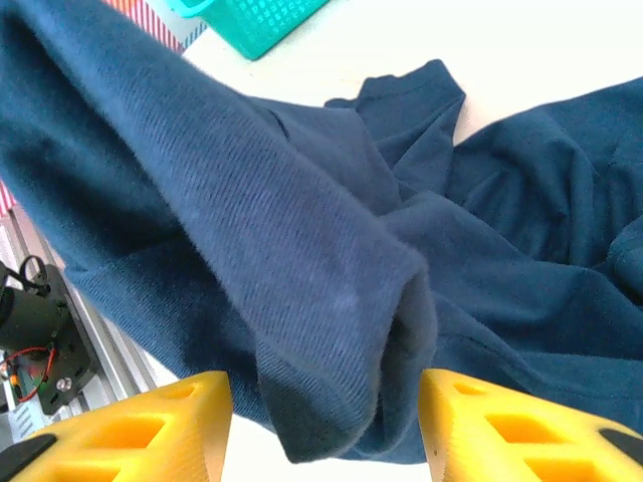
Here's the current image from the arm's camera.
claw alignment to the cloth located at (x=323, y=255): Left 0 cm, up 4 cm.
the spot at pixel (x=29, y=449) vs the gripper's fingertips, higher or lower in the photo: Lower.
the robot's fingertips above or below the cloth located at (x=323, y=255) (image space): Below.
